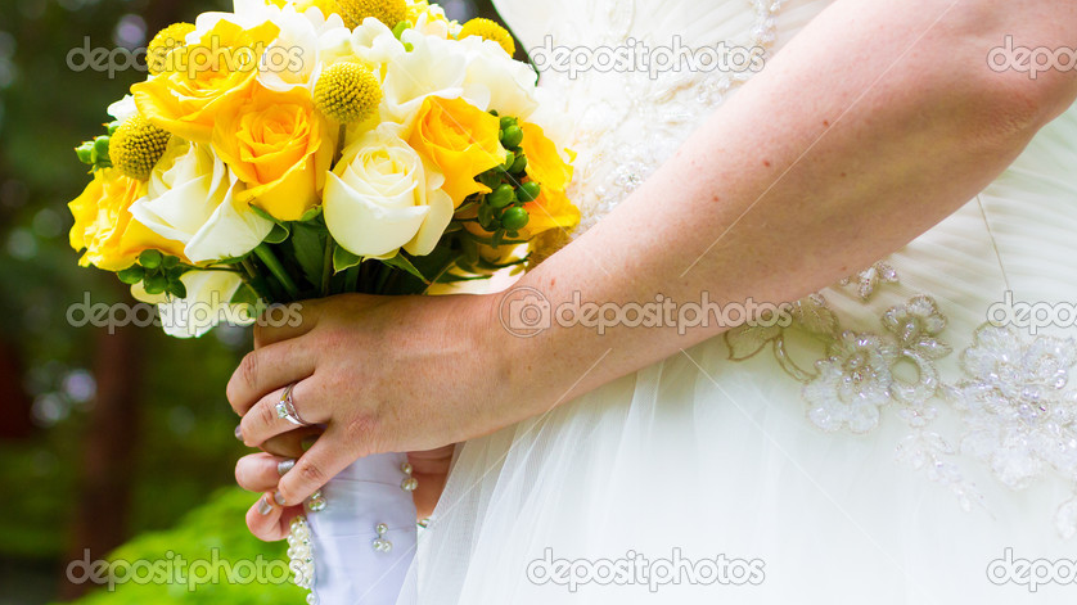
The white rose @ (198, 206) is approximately 55 mm in width.
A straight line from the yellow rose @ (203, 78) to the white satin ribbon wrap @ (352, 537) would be 228 mm long.
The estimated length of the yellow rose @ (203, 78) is 70 mm.
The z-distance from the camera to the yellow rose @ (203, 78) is 608 mm.
